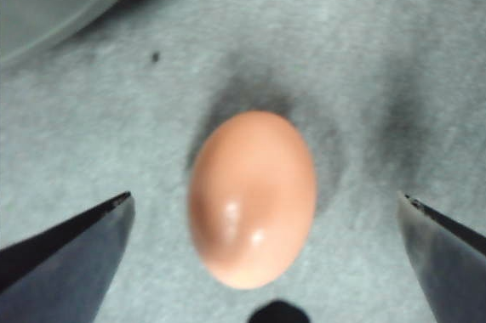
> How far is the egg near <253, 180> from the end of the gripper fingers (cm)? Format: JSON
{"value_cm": 2.1}
